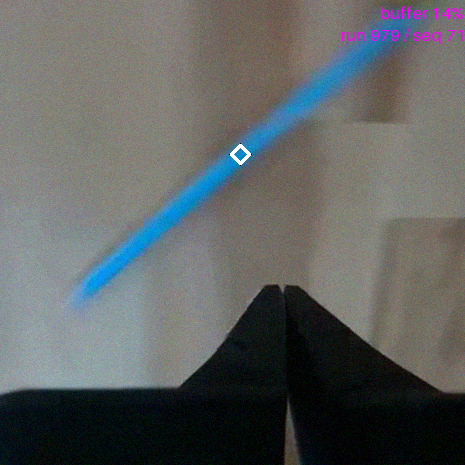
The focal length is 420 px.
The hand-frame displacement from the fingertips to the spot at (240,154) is 14 mm to the left, 29 mm up and 72 mm forward.
